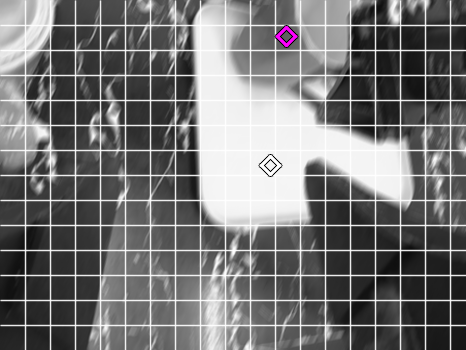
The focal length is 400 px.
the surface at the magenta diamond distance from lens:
31.9 cm
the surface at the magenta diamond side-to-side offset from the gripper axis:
right: 5.3 cm
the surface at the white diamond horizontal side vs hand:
right
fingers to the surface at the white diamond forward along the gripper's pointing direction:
14.5 cm
